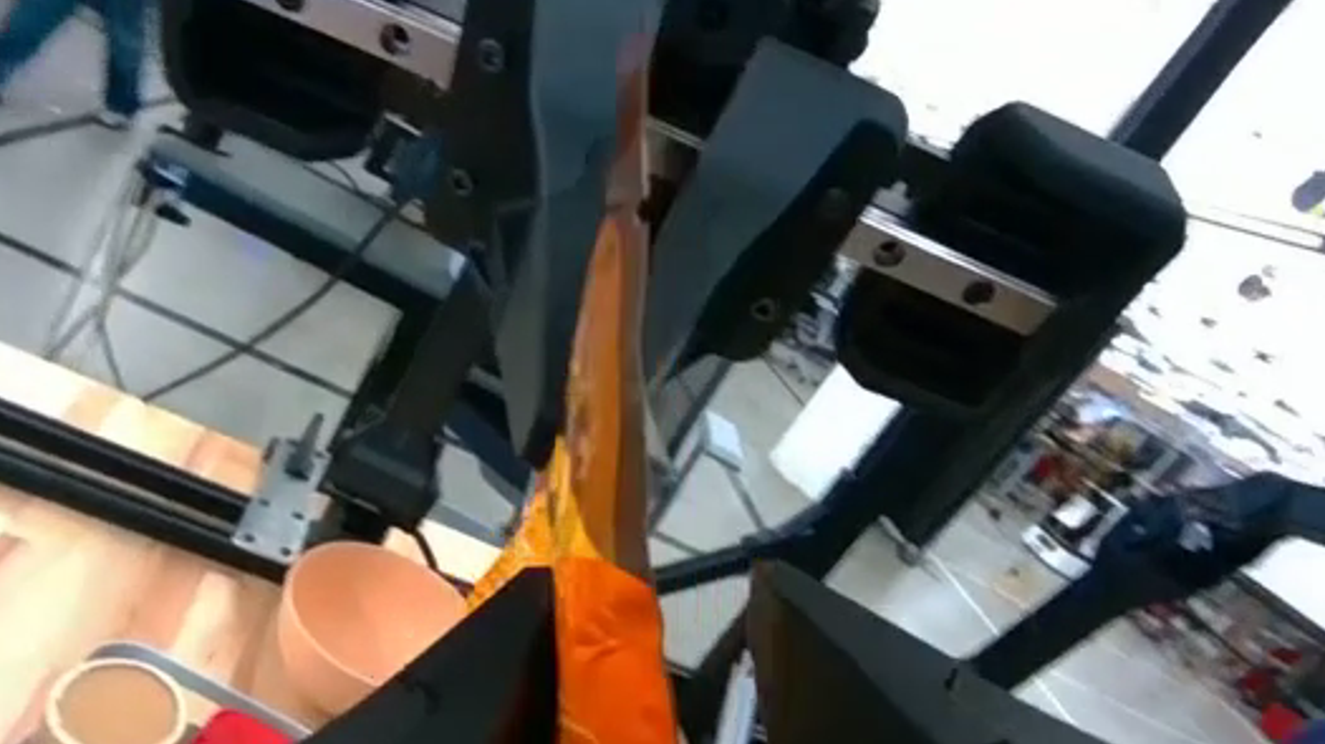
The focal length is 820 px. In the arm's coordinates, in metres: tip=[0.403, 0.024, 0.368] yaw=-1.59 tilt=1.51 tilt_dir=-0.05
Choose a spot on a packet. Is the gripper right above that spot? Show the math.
Packet: at (601, 651)
Where the gripper would land: below the image
Error right in the image ≈ -0.012 m
Error up in the image ≈ -0.022 m, after correcting for the viewing angle (in raw pixels, the point is above the landing spot)
Image right, in the arm's axes = (cos(yaw), sin(yaw)) = (cos(-1.59), sin(-1.59)) = (-0.019, -1.000)
Image up, in the arm's axes = (-sin(yaw), cos(yaw)) = (1.000, -0.019)
Move = error right × image right + error up × image up = -0.012 × (-0.019, -1.000) + (-0.022) × (1.000, -0.019) = (-0.022, 0.012) m
New position = tip + move = (0.403, 0.024) + (-0.022, 0.012) = (0.381, 0.036) m
Distance to move = √((-0.022)² + 0.012²) = 0.025 m
Lined up (within 0.02 m)? 0.025 ≥ 0.02, so no
